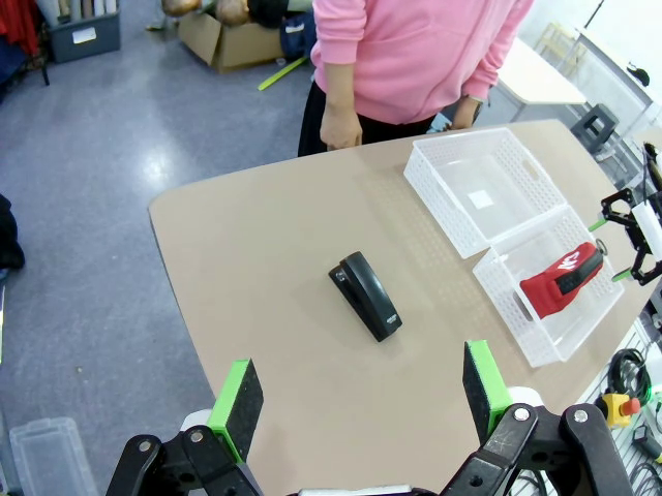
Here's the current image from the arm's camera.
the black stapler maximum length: 111 mm
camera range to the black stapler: 470 mm
